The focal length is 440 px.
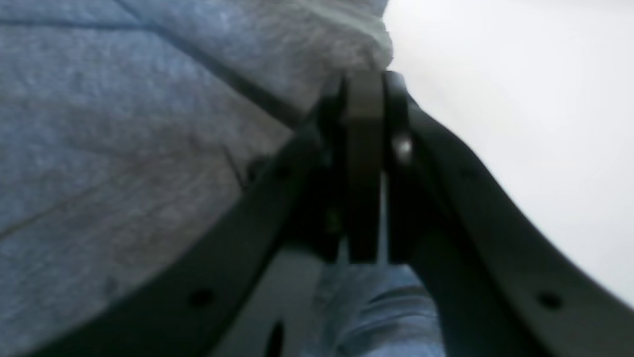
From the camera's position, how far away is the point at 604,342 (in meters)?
0.050

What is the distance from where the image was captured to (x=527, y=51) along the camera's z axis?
0.206m

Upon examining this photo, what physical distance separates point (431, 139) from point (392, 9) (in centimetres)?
13.2

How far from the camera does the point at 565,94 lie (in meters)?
0.210

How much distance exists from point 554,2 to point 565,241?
12.4 cm

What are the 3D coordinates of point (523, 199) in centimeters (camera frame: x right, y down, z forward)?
(10.7, 1.1, 21.9)

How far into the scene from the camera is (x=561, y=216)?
0.725ft

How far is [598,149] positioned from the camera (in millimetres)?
216

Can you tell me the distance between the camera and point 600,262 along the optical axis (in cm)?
22.6

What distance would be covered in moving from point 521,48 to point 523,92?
2.2 cm

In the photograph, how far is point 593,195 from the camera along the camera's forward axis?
8.65 inches

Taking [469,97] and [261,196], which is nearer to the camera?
[261,196]

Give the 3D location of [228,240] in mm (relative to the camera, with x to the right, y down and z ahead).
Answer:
(-13, 9, 73)

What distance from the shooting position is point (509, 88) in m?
0.209

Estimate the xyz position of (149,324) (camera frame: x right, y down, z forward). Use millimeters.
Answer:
(-20, 18, 59)

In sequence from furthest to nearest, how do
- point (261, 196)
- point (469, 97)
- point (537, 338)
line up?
point (469, 97), point (261, 196), point (537, 338)

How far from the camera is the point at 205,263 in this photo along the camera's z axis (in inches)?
2.70

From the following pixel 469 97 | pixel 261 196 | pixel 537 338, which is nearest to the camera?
pixel 537 338

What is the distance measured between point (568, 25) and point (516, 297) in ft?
0.659

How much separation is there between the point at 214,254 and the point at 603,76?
22.4cm

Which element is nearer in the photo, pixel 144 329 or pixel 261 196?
pixel 144 329

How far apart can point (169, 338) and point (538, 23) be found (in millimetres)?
217
